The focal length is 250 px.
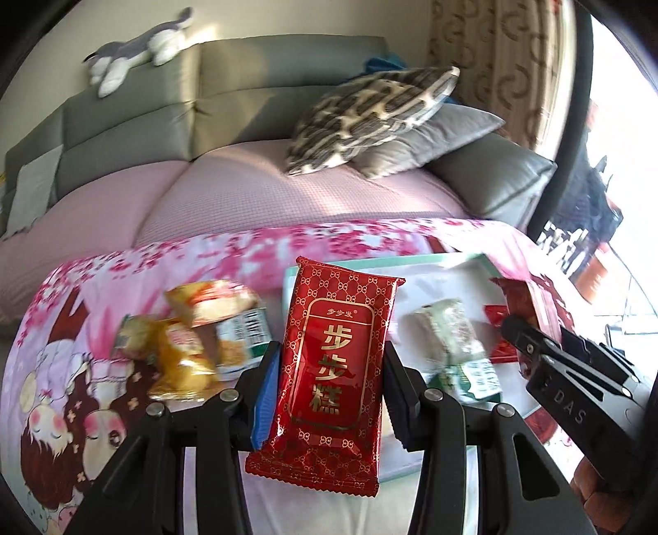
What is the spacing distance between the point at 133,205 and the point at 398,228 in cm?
62.8

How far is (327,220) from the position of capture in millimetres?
427

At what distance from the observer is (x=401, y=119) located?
41.3 cm

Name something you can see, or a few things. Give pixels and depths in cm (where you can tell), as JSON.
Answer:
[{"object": "green-white packet", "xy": [452, 342], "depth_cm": 23.3}, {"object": "plush toy", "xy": [140, 45]}, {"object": "grey sofa", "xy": [255, 115], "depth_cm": 70.0}]

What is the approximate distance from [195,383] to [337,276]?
15.6 centimetres

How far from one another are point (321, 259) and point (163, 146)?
2.735ft

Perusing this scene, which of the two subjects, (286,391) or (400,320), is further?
(400,320)

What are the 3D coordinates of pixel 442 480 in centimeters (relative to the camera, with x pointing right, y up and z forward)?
(2.7, -4.7, 4.2)

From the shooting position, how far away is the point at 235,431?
0.219 ft

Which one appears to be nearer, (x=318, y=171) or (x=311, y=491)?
(x=311, y=491)

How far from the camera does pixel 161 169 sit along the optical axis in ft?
2.125

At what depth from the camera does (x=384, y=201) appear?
0.464 meters

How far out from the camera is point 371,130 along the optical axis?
1.416ft

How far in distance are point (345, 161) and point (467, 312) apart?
15.68 inches

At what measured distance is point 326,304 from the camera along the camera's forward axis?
119mm

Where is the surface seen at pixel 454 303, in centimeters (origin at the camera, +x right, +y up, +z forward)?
(14.6, -2.3, 26.6)

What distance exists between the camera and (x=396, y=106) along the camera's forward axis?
386mm
